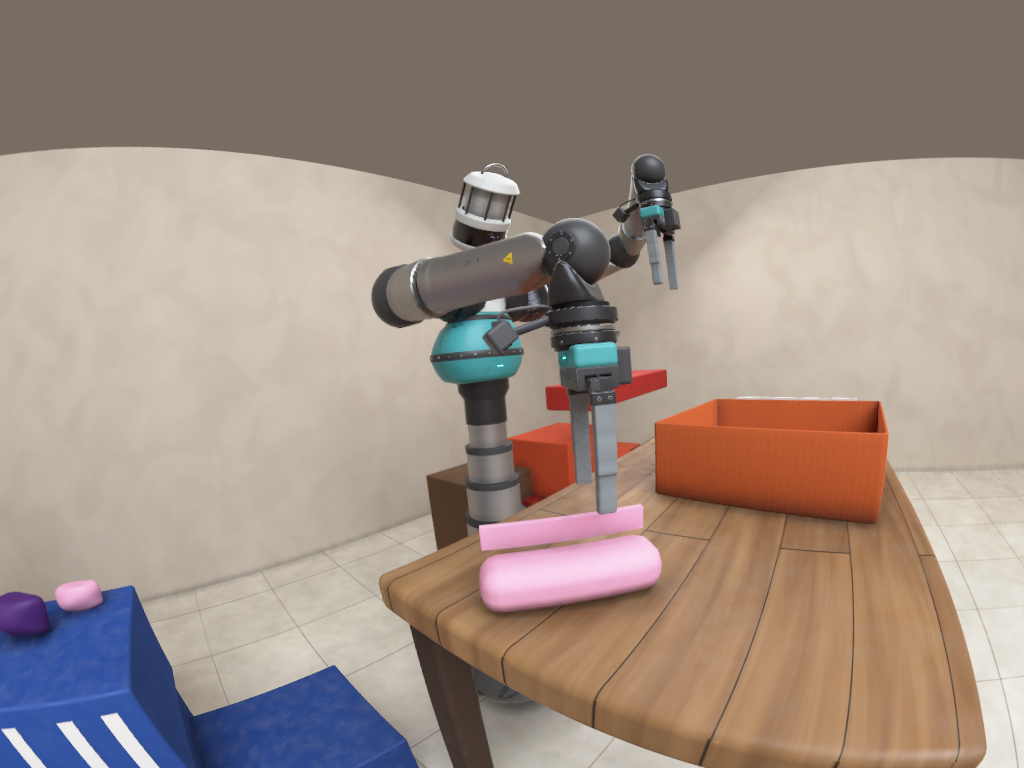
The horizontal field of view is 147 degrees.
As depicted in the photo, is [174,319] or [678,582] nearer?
[678,582]

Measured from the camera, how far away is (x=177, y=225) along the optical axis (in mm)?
1454

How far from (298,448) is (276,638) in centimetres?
108.3

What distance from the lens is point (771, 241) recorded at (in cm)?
256.0

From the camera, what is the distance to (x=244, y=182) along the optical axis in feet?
5.623

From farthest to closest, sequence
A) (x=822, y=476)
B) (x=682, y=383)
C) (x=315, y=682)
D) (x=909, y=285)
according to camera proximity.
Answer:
(x=682, y=383), (x=909, y=285), (x=315, y=682), (x=822, y=476)

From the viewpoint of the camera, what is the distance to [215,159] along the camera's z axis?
1556 millimetres

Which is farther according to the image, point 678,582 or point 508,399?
point 508,399

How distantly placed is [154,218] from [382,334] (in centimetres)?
159.8

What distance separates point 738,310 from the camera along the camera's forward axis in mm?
2836

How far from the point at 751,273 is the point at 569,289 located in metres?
3.125

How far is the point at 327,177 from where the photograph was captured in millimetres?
2111

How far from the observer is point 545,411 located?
12.168 feet

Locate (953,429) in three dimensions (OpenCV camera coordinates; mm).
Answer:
(3302, 340, 1645)

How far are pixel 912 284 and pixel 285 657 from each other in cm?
427.5

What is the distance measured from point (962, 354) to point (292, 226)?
183.52 inches

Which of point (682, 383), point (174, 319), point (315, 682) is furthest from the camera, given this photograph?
point (682, 383)

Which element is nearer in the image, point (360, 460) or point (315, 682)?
point (315, 682)

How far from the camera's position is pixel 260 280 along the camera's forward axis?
1.850 meters

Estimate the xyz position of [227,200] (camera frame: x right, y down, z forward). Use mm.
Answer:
(-1573, -1014, 1653)

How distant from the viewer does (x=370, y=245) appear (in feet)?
7.797

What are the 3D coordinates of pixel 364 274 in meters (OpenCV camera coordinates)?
(-0.935, -0.694, 2.352)

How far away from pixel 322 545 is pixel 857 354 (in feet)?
12.853
